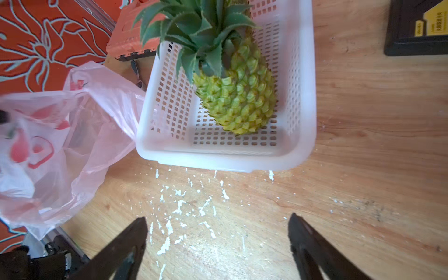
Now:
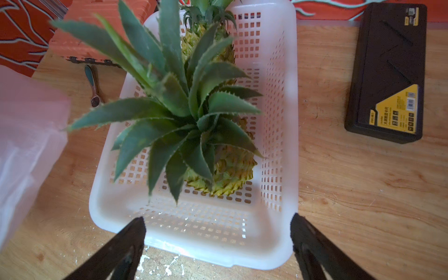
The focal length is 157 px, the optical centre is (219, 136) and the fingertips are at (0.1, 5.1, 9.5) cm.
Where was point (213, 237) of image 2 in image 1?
[235, 155]
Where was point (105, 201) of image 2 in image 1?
[148, 142]
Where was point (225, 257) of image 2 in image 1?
[245, 164]
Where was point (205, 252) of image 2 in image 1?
[228, 163]
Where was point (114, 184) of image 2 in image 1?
[155, 132]
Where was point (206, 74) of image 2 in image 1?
out of view
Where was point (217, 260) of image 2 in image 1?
[239, 168]
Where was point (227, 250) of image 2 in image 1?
[247, 160]
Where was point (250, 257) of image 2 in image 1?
[267, 161]
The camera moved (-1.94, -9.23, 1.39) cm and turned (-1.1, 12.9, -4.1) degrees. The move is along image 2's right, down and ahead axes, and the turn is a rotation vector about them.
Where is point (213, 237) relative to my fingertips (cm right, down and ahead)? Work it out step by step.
Match in image 1: (235, 155)
Lens distortion: small
Corrected for the turn = (235, 155) rotated by (1.1, -12.9, 4.1) degrees = (198, 152)
Disparity in y = 152 - 237 = -85 px
Pixels from centre = 152 - 136 = 16 px
Depth = (focal length * move down - pixels from centre * move ahead) / disparity = (157 * (-9.23) - 16 * 1.39) / (-85) = (-1449.11 - 22.24) / (-85) = -1471.35 / (-85) = 17.3 cm
Right of the camera ≈ -0.6 cm
Down from the camera ≈ 10.4 cm
From the fingertips = (right, down, depth) - fingertips = (-0.6, 10.4, 17.3) - (0.1, 5.1, 9.5) = (-0.7, 5.3, 7.8) cm
Between the fingers? no
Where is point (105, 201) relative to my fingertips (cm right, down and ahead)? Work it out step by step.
Match in image 1: (148, 142)
Lens distortion: small
Corrected for the turn = (148, 142) rotated by (1.1, -12.9, 4.1) degrees = (100, 132)
Disparity in y = 132 - 201 = -69 px
Pixels from centre = 132 - 136 = -4 px
Depth = (focal length * move down - pixels from centre * move ahead) / disparity = (157 * (-9.23) - (-4) * 1.39) / (-69) = (-1449.11 - (-5.56)) / (-69) = -1443.55 / (-69) = 20.9 cm
Right of the camera ≈ -15.1 cm
Down from the camera ≈ 8.1 cm
From the fingertips = (right, down, depth) - fingertips = (-15.1, 8.1, 20.9) - (0.1, 5.1, 9.5) = (-15.2, 3.0, 11.4) cm
Between the fingers? no
